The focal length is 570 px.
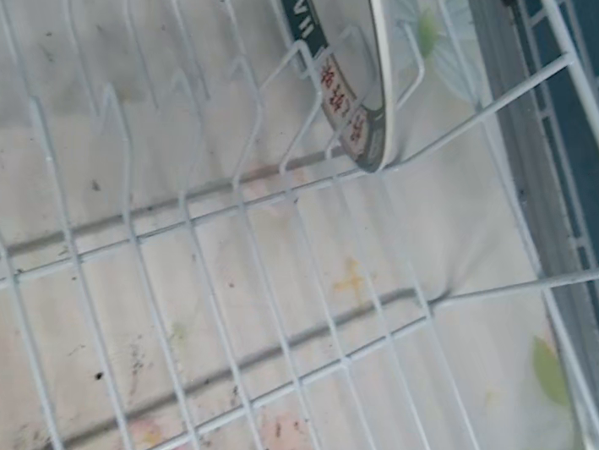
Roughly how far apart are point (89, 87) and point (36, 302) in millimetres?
100

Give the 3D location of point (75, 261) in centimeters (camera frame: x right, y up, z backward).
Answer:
(-10.2, -1.6, -25.7)

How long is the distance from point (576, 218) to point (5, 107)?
37.4cm

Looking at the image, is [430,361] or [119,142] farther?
[430,361]

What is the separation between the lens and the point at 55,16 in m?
0.281

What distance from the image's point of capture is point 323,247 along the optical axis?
0.305m

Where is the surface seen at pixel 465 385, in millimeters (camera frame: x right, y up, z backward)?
(89, -81, -316)

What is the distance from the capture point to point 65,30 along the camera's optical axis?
28.1 centimetres

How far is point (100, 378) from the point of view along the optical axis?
0.259 m

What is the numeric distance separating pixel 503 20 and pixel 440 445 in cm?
30.1

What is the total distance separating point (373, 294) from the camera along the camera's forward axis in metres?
0.305

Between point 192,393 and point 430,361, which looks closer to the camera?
point 192,393

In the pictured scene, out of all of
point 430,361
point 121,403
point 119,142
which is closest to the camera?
point 121,403

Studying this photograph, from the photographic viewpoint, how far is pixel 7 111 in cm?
26.6

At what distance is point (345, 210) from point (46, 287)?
0.505ft

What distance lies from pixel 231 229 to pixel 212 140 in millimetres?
45

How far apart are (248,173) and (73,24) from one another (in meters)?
0.113

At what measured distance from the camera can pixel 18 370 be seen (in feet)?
0.818

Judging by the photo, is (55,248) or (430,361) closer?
(55,248)

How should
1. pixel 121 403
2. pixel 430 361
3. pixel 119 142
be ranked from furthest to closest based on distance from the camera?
pixel 430 361 → pixel 119 142 → pixel 121 403

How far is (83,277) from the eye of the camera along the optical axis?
0.855ft

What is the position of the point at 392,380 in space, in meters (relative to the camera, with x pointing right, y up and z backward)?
(0.048, -0.075, -0.303)

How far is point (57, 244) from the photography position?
0.263m
